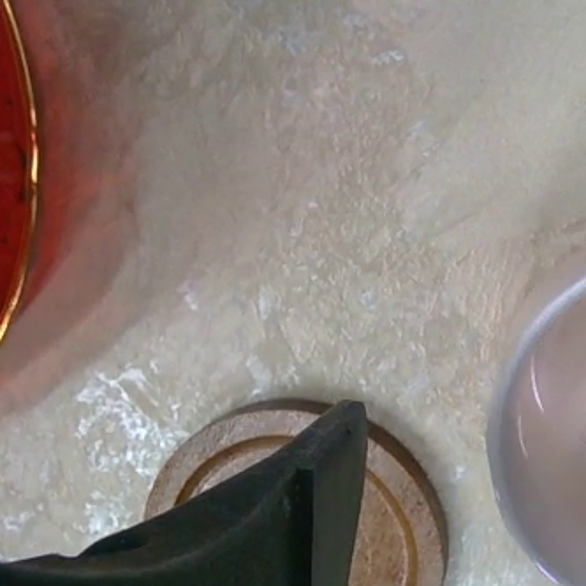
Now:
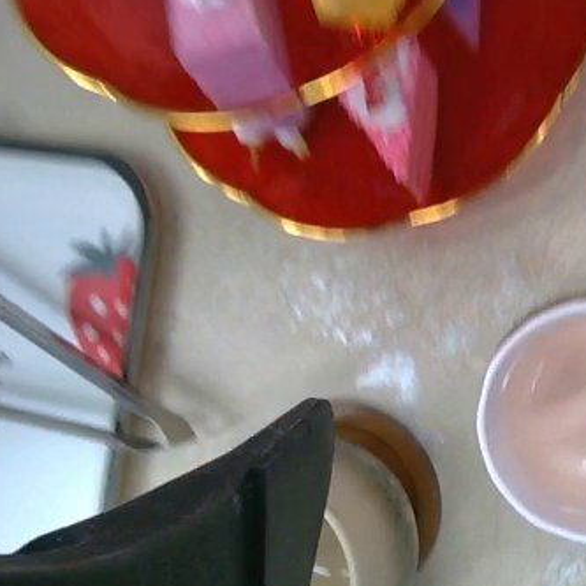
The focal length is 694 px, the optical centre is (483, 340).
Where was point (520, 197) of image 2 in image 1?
[93, 311]
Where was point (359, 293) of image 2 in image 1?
out of view
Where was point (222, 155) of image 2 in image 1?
out of view
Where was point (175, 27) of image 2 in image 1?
out of view
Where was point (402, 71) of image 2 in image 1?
out of view
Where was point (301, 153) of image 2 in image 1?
out of view
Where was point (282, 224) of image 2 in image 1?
out of view
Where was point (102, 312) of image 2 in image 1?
out of view
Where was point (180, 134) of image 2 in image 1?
out of view
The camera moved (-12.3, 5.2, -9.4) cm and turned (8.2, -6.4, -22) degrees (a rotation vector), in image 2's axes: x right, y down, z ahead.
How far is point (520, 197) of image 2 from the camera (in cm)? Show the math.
Match in image 1: (93, 311)
Lens distortion: small
With the camera's turn undone = (93, 311) rotated by (-8.2, 6.4, 22) degrees = (209, 286)
Parallax in x = 209 - 520 = -311 px
Pixels from centre = 209 - 483 = -274 px
Depth = (focal length * move right - pixels from centre * move ahead) / parallax = (694 * (-12.3) - (-274) * (-9.4)) / (-311) = (-8536.2 - 2575.6) / (-311) = -11111.8 / (-311) = 35.7 cm
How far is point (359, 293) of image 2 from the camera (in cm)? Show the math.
Match in image 1: out of view, so can't triangulate
Depth by eye: about 37.1 cm
